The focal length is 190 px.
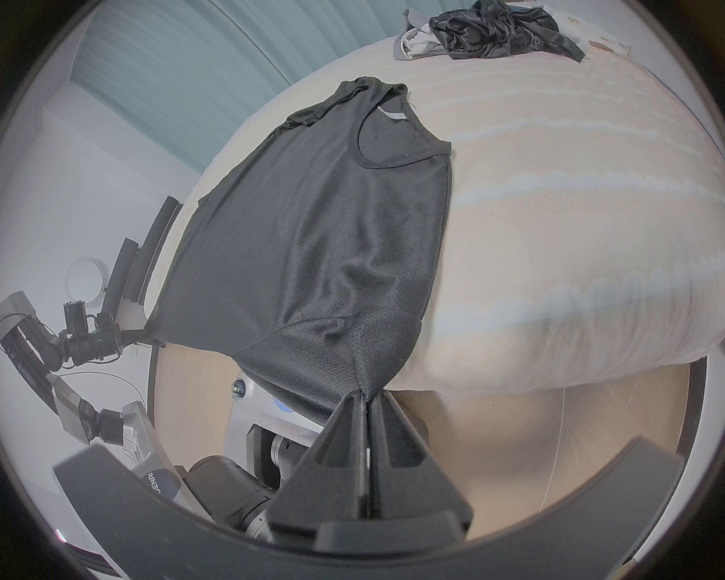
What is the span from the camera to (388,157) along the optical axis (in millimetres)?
154

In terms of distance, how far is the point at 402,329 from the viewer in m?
0.100

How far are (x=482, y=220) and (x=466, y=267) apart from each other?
33 millimetres

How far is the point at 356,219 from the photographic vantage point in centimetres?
14.1

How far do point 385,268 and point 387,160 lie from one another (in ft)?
0.348

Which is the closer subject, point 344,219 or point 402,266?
point 402,266

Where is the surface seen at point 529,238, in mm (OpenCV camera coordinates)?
(94, -29, 86)

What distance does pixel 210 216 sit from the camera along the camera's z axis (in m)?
0.335

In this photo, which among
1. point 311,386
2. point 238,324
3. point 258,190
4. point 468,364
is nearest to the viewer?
point 468,364

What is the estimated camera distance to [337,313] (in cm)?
12.2

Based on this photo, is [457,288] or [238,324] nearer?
[457,288]

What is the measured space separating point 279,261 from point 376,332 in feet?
0.419

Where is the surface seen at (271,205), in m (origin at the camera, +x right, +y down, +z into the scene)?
(-0.115, -0.108, 0.226)

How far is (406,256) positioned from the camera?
0.112 metres

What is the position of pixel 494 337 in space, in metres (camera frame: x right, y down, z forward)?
(0.067, 0.024, 0.086)

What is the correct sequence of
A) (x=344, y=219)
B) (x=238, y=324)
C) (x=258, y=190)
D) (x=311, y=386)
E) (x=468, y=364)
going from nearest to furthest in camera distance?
(x=468, y=364), (x=311, y=386), (x=344, y=219), (x=238, y=324), (x=258, y=190)

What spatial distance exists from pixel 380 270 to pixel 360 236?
3.4cm

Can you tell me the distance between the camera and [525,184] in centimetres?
9.4

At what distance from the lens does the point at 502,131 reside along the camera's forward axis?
0.367ft

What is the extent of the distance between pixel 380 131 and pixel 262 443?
59.4 cm

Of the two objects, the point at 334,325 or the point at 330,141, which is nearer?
the point at 334,325

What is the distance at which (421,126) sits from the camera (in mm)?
152

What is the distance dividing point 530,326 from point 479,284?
0.034 m
